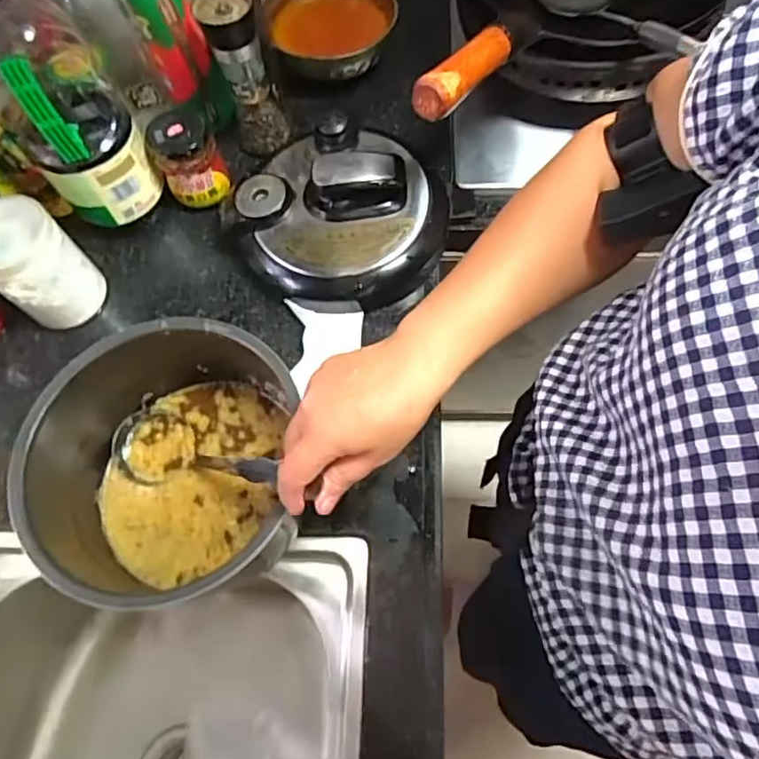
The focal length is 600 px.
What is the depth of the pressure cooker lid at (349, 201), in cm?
65.2
